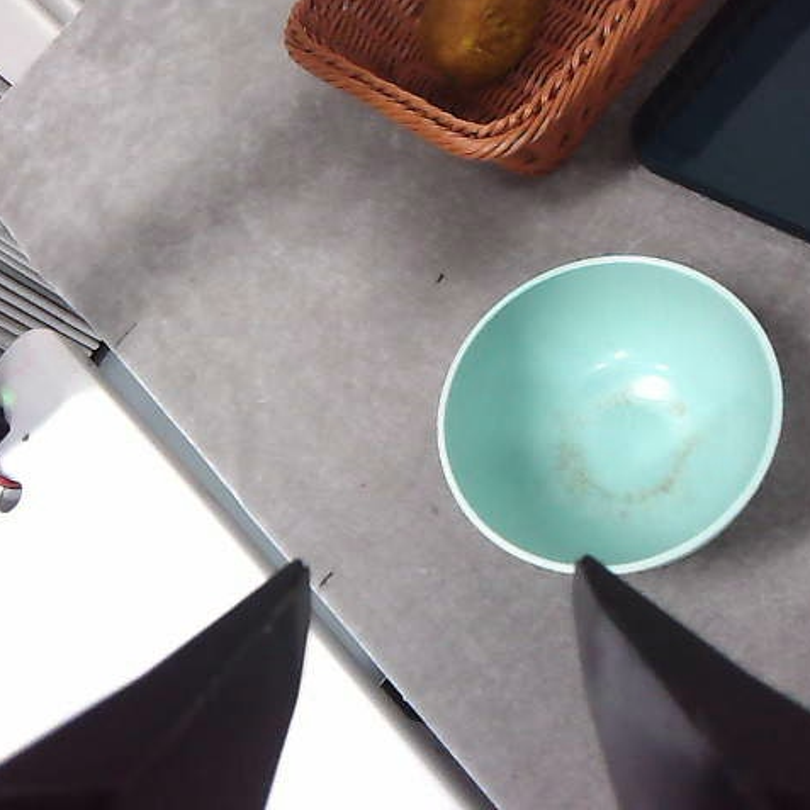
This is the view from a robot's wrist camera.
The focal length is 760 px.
Prompt: How far is it from the fingertips to the bowl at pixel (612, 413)? Round it.
Response: 0.21 metres.

Prompt: Figure out whether the olive-brown fruit lies left or right of the hand.
Response: Right.

Prompt: If we only count the gripper's forward direction, how far is the olive-brown fruit from the fingertips? Round it.
Response: 0.32 metres.

Prompt: wrist cam: the olive-brown fruit above or below the jaws' center line, how far
Round it.
Response: Up 0.10 metres.

